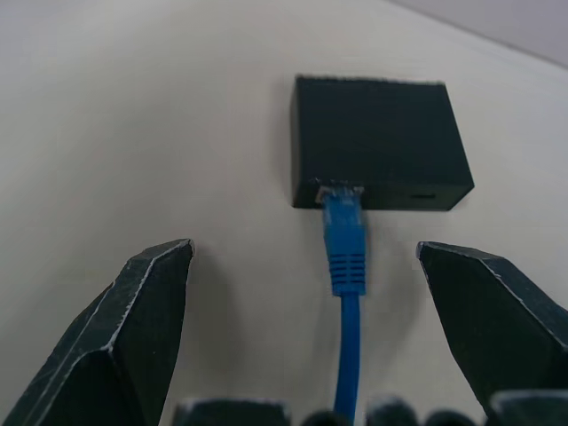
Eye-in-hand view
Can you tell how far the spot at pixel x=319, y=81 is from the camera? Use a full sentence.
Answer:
The z-distance from the camera to the spot at pixel x=319, y=81 is 13 cm.
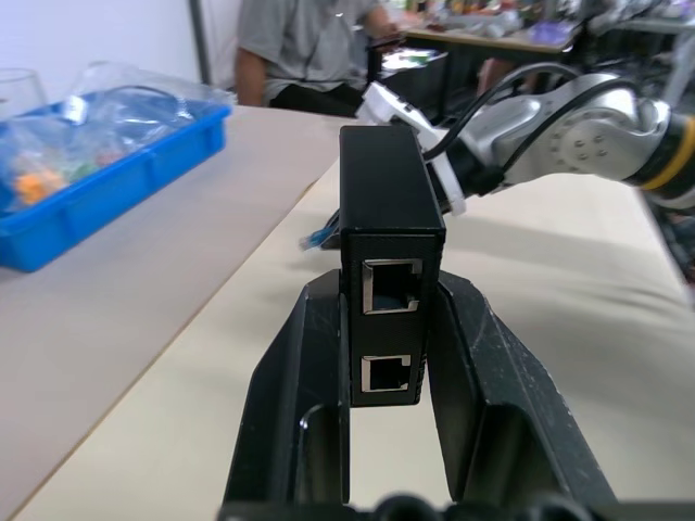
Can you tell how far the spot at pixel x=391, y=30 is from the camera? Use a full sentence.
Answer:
The z-distance from the camera to the spot at pixel x=391, y=30 is 141 cm.
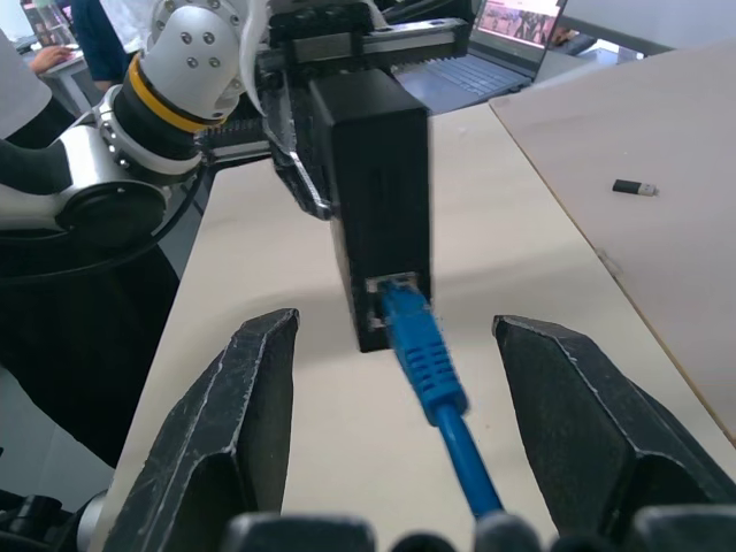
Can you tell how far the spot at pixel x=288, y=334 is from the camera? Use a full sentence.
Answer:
The z-distance from the camera to the spot at pixel x=288, y=334 is 10 cm.
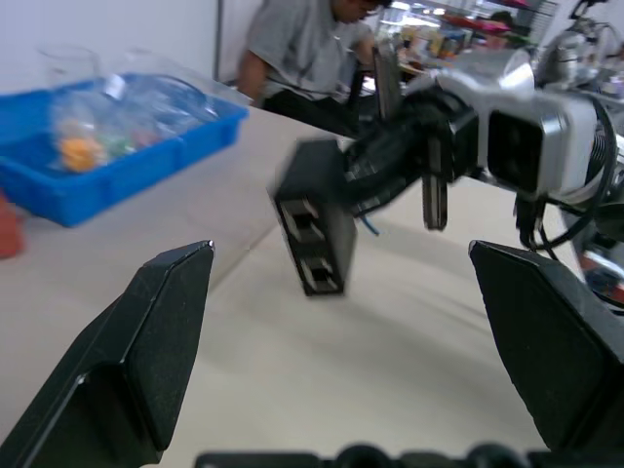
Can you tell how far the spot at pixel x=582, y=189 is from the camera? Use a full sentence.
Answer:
The z-distance from the camera to the spot at pixel x=582, y=189 is 23 cm.
